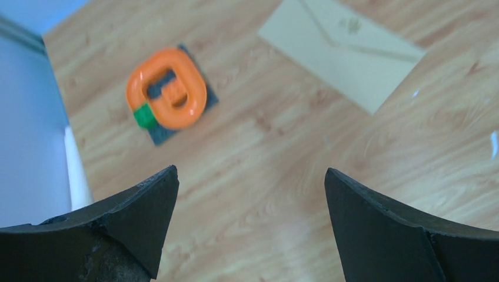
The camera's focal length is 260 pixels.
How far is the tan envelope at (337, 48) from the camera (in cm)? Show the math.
Real size ≈ 11.1 cm
Edge pixels: (318, 77), (361, 15)
Apparent size = sqrt((361 - 318)^2 + (77 - 15)^2) = 75 px
Depth = focal length * real size / apparent size = 260 * 11.1 / 75 = 38.5 cm
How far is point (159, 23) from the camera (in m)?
0.465
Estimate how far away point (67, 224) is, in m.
0.068
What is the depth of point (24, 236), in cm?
4.9
